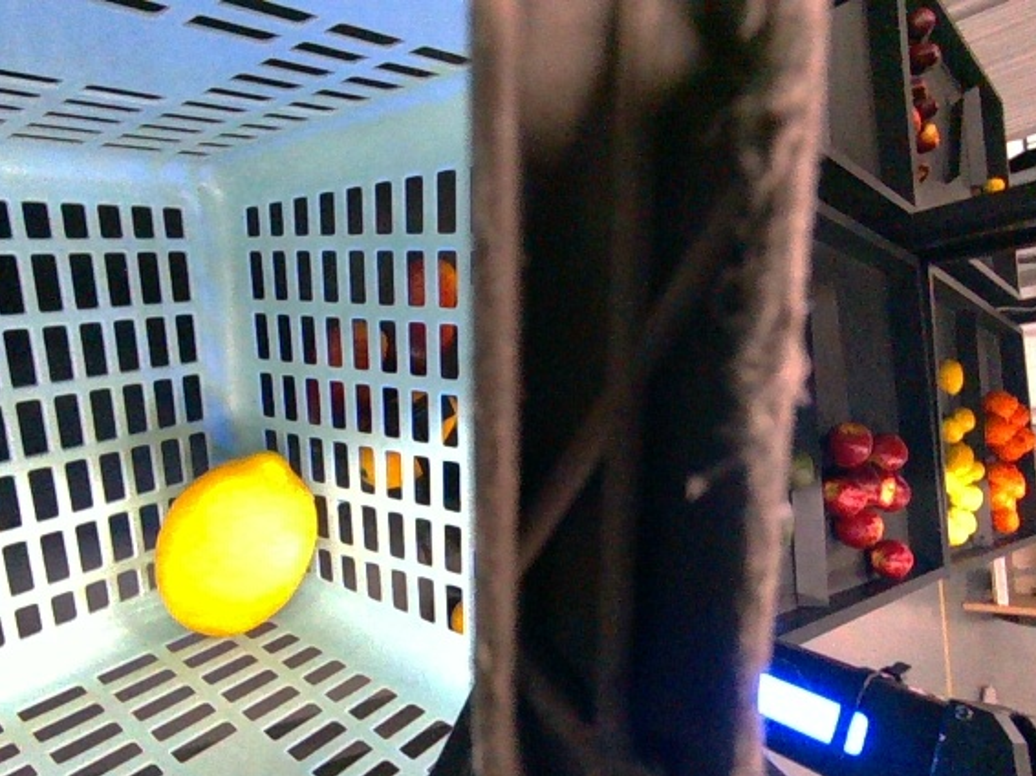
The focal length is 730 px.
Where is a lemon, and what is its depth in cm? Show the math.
Position in the image: (235, 546)
Endpoints: (162, 601), (310, 490)
Size in the image = sqrt((310 - 162)**2 + (601 - 490)**2) = 185 px
Actual size ~ 7.6 cm
Depth = focal length * actual size / size in the image = 730 * 7.6 / 185 = 30.0 cm
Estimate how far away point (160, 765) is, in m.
0.255
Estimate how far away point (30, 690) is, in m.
0.290
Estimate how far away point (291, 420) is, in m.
0.329
